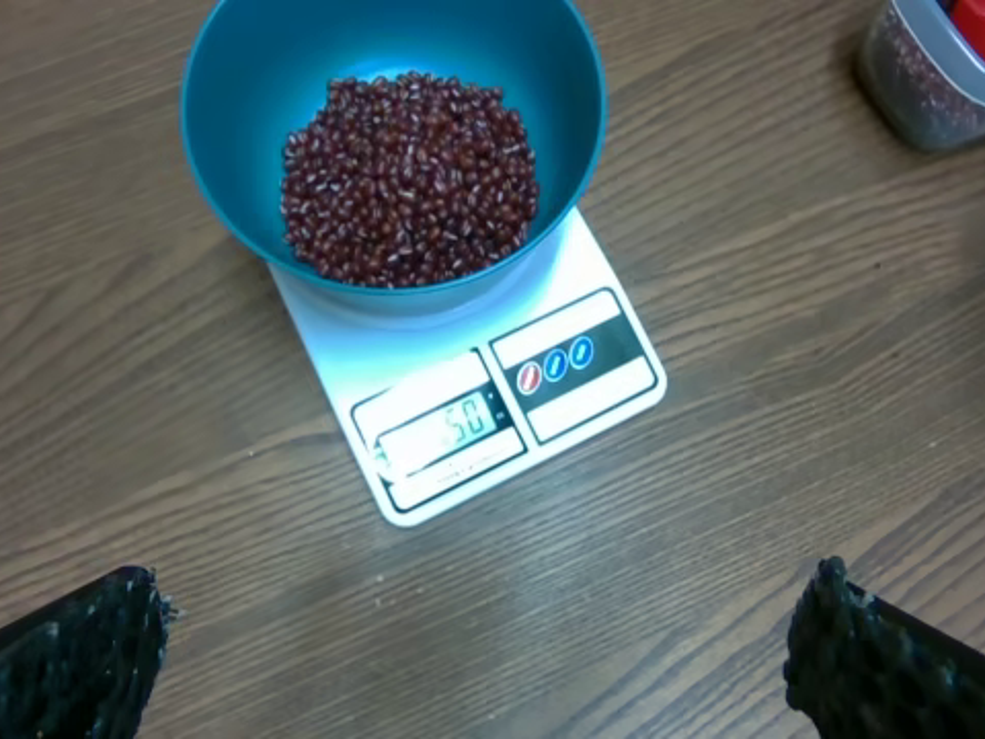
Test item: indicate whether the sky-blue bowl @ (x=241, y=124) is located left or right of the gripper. Left.
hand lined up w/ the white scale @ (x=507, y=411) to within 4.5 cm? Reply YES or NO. NO.
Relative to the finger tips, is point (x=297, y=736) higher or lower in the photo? Lower.
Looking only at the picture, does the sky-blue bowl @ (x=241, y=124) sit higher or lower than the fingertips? Higher.
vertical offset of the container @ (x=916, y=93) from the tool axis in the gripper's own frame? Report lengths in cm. 5.1 cm up.
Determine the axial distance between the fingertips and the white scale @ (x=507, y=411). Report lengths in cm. 20.7 cm.
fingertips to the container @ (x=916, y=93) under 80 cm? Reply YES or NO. YES.
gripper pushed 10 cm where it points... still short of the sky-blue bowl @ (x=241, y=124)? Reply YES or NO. YES.
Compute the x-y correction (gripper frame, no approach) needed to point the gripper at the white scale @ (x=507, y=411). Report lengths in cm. 0.9 cm to the right and 8.5 cm down.
